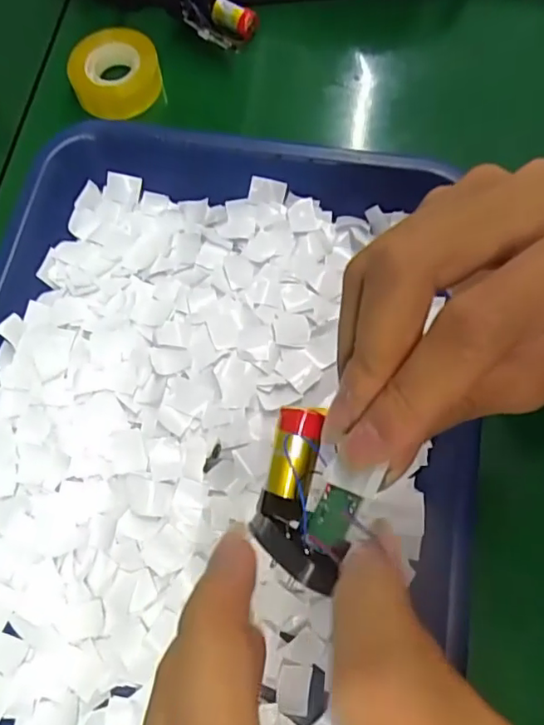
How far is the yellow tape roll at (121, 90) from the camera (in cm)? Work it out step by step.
Opposite edges: (66, 73), (161, 73)
Actual size: about 6.1 cm
Apparent size = 161 - 66 = 95 px
Focal length: about 550 px
Distance = focal length * actual size / apparent size = 550 * 6.1 / 95 = 35.3 cm
